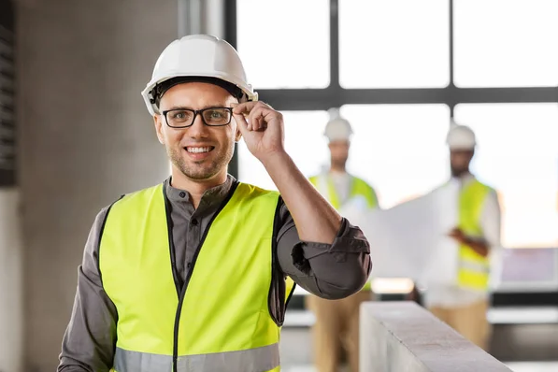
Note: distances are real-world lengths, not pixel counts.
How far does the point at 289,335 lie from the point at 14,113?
224cm

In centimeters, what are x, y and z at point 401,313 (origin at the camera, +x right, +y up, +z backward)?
(40, -42, -230)

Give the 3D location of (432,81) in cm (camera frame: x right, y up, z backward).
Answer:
(110, 75, -500)

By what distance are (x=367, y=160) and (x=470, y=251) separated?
1.24 meters

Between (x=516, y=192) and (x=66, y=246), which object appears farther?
(x=516, y=192)

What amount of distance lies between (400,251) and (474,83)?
1573mm

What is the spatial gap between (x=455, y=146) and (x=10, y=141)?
258 cm

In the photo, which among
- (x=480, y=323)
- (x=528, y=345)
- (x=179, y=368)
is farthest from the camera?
(x=528, y=345)

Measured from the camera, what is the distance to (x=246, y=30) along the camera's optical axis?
5.06 m

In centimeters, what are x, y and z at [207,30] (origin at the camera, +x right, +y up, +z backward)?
(-46, 100, -448)

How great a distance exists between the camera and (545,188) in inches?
199

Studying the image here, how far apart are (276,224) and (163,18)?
305 centimetres

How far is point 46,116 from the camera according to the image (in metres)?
4.17

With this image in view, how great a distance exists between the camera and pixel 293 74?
5024 mm

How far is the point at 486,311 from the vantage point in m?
4.01

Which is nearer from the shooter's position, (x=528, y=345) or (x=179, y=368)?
(x=179, y=368)

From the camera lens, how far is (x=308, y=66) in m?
5.02

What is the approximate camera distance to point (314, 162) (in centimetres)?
507

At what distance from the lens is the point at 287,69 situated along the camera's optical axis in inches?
198

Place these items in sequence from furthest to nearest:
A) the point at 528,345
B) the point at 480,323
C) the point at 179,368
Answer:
1. the point at 528,345
2. the point at 480,323
3. the point at 179,368

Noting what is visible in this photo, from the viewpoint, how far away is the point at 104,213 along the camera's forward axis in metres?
1.54

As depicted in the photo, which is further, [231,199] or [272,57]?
[272,57]

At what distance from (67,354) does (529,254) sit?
435cm
